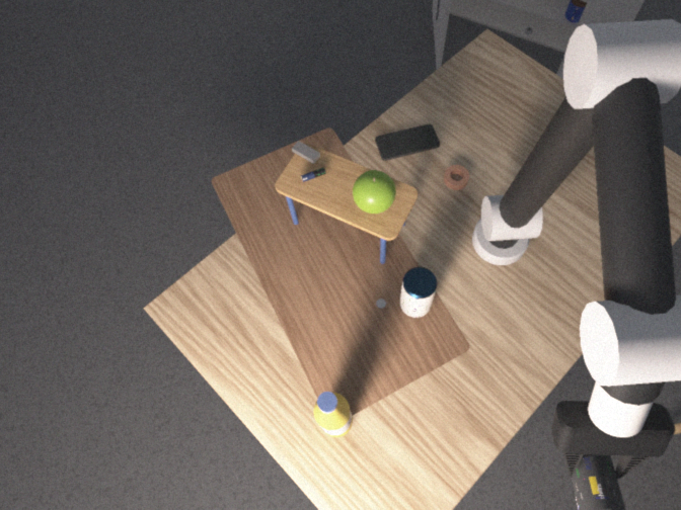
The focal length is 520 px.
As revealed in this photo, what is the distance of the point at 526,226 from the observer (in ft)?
3.291

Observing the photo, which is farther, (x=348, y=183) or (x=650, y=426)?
(x=348, y=183)

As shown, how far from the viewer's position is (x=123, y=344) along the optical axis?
1.993 m

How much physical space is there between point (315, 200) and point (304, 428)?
442 mm

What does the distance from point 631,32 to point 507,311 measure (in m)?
0.647

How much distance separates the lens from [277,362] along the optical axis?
106.4cm

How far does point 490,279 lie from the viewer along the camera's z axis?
1.109 metres

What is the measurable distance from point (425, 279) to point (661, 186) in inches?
19.77

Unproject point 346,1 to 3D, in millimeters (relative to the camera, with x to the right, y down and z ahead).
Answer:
(30, -1302, 2688)

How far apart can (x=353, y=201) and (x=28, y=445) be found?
156.1 cm

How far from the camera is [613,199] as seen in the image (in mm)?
546

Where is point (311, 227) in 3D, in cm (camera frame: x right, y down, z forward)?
(-6.4, -6.3, 118.7)

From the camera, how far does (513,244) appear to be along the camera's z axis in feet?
3.568

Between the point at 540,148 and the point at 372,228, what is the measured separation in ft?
1.189

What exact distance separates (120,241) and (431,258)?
1504 mm

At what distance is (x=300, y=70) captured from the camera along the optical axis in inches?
98.78

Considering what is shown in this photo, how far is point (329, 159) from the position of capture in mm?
1085

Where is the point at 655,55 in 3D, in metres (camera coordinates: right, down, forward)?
(0.332, -0.211, 0.532)

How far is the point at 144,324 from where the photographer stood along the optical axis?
2.021m
